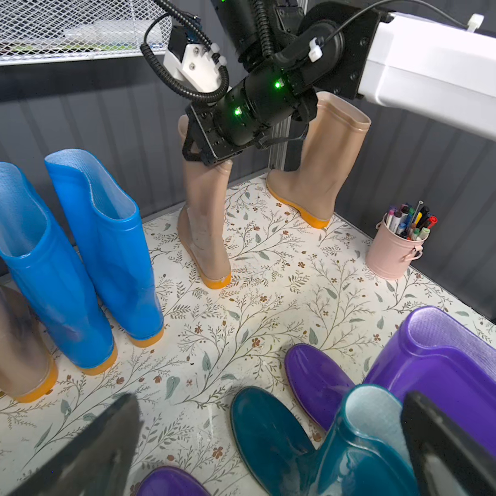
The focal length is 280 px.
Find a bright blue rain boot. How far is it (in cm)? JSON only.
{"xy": [101, 212], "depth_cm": 30.1}
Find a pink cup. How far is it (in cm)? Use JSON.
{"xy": [391, 252], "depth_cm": 58.8}
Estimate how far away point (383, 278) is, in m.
0.635
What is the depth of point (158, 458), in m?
0.370
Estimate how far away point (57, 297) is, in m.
0.291
